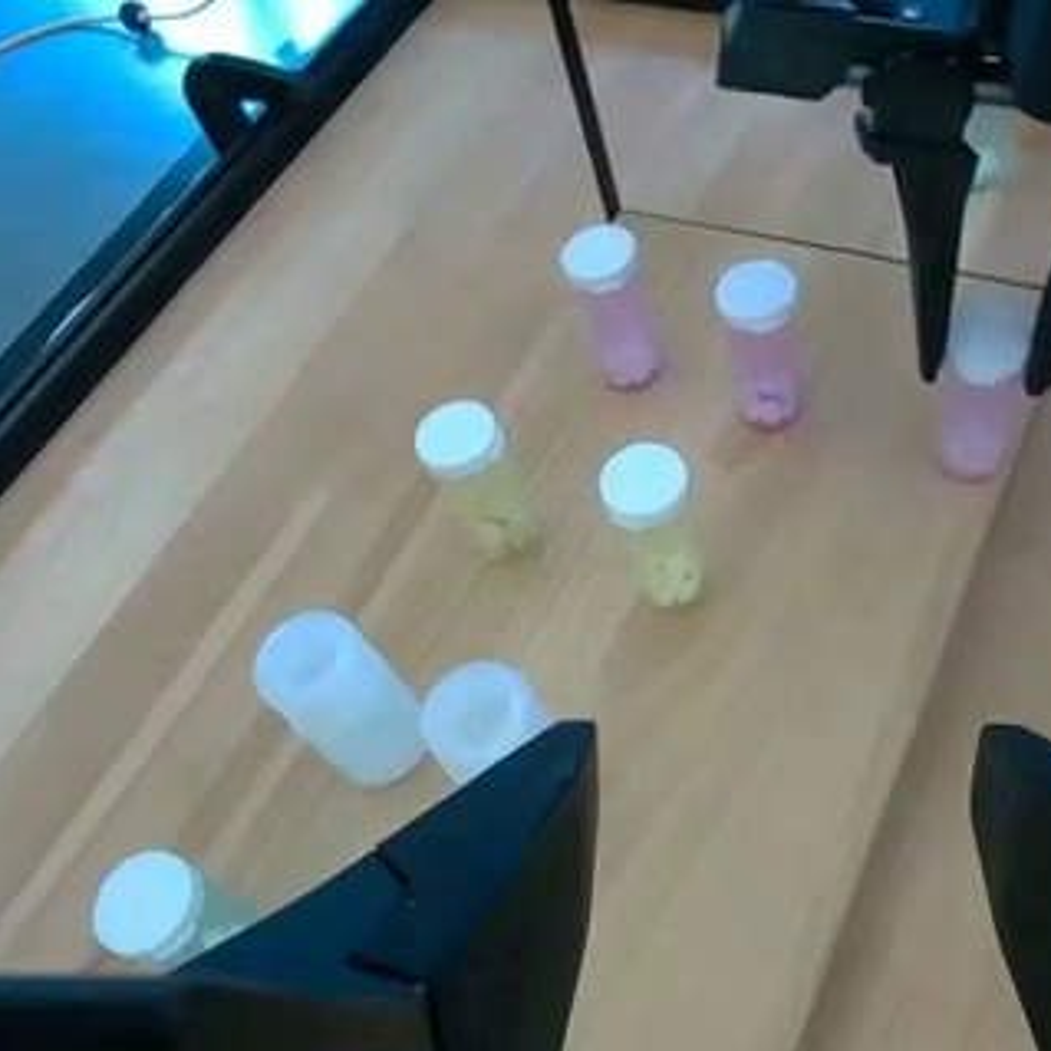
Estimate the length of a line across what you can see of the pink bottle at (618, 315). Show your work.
True span ≈ 6.1 cm
Opposite edges: (590, 230), (641, 383)
Apparent span = √((641 − 590)² + (383 − 230)²) = 161 px
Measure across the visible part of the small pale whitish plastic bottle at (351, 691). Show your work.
True span ≈ 3.2 cm
Opposite edges: (304, 739), (383, 660)
Apparent span = √((383 − 304)² + (739 − 660)²) = 112 px
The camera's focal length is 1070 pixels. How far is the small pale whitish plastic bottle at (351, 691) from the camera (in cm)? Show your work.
Depth = focal length × true span ÷ apparent span = 1070 × 3.2 ÷ 112 = 30.6 cm
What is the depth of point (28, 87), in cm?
221.6
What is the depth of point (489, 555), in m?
0.382
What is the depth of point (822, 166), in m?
0.539
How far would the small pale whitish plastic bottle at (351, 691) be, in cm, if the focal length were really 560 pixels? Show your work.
Depth = focal length × true span ÷ apparent span = 560 × 3.2 ÷ 112 = 16.0 cm
